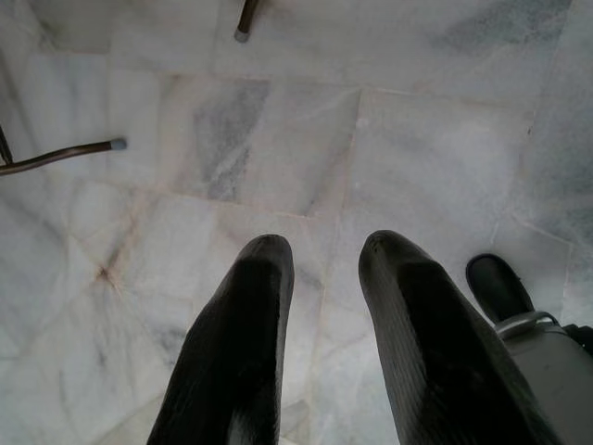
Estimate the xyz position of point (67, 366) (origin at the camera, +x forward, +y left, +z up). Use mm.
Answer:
(985, 615, -377)

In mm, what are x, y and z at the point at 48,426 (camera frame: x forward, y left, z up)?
(1027, 690, -557)

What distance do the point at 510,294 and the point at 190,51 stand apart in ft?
2.553

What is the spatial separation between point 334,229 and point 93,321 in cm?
67.5

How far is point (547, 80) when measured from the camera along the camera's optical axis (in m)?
0.581

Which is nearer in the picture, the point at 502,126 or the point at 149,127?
the point at 502,126

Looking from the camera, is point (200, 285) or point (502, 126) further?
point (200, 285)

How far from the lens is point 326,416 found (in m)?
0.739

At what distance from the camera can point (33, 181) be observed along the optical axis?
0.980 metres

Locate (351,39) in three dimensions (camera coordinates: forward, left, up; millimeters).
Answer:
(677, -93, 333)

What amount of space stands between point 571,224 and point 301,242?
44.6 cm

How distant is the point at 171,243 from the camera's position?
845 millimetres

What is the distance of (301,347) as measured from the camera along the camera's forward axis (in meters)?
0.746

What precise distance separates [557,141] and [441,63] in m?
0.221

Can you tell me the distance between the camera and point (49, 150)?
95.4cm

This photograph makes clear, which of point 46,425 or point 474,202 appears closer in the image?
point 474,202

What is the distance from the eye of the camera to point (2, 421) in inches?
42.98

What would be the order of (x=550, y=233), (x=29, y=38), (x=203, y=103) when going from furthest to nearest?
(x=29, y=38) > (x=203, y=103) > (x=550, y=233)

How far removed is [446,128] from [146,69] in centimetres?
66.2

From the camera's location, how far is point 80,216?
934 mm

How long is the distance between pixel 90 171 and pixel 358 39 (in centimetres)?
69.3

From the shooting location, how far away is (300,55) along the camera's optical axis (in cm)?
71.1

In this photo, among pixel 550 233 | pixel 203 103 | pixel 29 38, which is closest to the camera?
pixel 550 233
